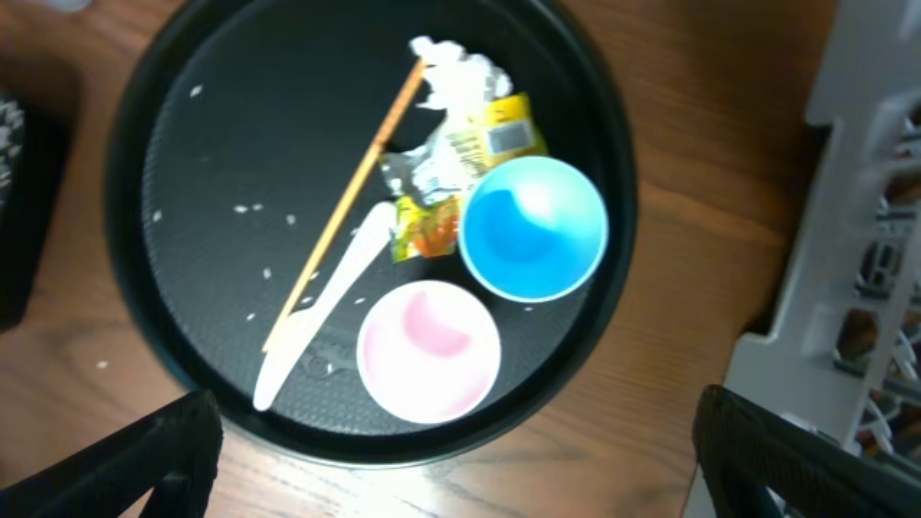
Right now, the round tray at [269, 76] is 313mm from the gripper tips.
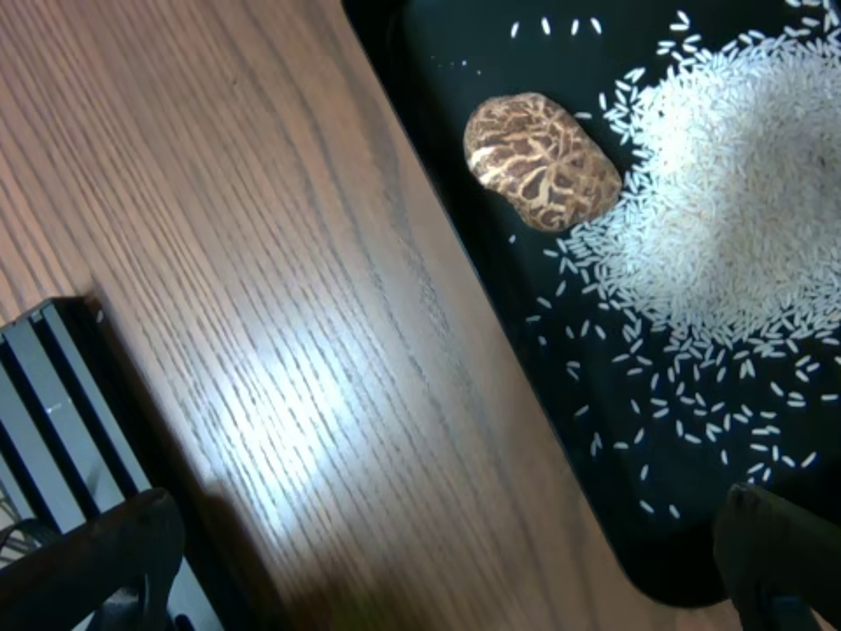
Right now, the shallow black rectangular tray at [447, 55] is 201mm from the gripper tips.
